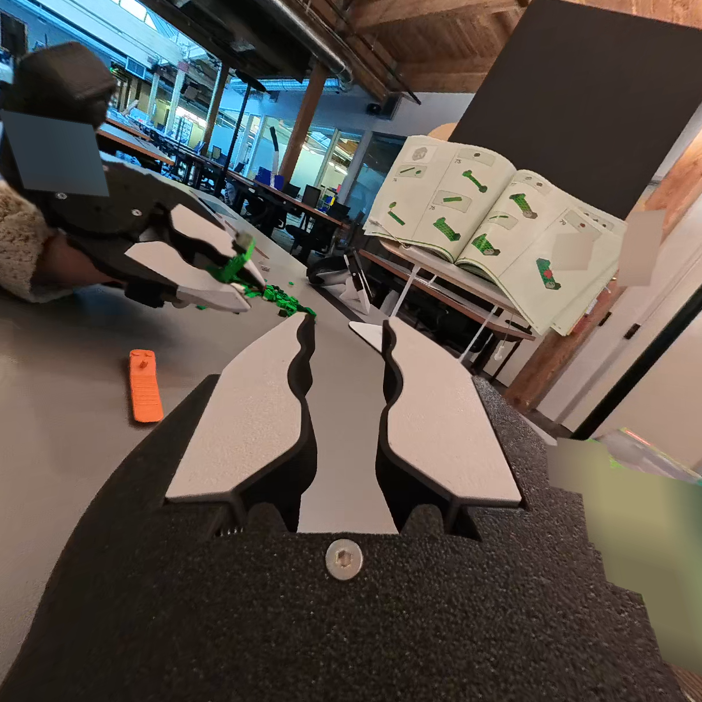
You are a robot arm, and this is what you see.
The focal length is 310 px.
> How far does the camera sit from the open instruction booklet at pixel 495,228, in cm? Roughly is fine.
44
> Taking the spot at pixel 79,236 as the reference, how far behind it is the spot at pixel 498,84 in depth, in cm? Roughly is fine.
28
> Hey, which is nearer the camera, the spot at pixel 57,289 or the spot at pixel 70,520?
spot at pixel 70,520
